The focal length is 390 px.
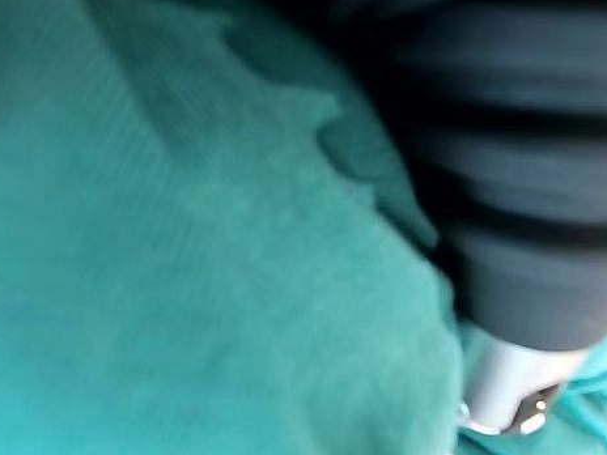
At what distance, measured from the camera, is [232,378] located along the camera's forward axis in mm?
60

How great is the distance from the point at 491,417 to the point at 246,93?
0.095 metres

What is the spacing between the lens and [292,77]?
62 millimetres

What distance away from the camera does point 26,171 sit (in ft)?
0.161

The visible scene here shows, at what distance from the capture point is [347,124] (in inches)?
2.61

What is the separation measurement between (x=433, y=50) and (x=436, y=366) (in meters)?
0.060

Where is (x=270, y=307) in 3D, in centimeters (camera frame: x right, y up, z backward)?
(-0.5, -1.2, -6.1)

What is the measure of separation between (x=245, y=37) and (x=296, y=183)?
0.022 metres

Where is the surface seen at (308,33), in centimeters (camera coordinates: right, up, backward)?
(0.1, 3.1, -6.5)

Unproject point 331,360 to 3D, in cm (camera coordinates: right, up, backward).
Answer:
(0.5, -2.3, -6.8)

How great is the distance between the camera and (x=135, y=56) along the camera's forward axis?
0.174 feet

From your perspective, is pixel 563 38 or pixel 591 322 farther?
pixel 591 322

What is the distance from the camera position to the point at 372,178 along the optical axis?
69 mm

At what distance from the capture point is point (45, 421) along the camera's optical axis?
5.0 centimetres

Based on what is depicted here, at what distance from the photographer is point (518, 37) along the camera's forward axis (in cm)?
5.2

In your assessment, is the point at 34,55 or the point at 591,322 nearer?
the point at 34,55

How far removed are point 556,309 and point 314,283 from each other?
47mm

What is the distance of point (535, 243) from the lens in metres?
0.064

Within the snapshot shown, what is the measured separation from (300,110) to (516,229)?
0.041 metres

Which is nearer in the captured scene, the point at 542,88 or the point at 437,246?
the point at 542,88

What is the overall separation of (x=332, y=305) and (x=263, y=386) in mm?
17
